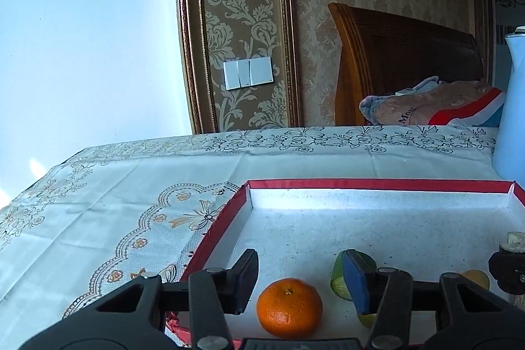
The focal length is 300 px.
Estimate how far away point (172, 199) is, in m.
0.37
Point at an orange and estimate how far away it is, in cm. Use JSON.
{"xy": [290, 308], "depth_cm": 17.3}
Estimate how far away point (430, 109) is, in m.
1.02
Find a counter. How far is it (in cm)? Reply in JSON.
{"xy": [145, 178], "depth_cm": 43.2}
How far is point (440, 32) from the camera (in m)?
1.60
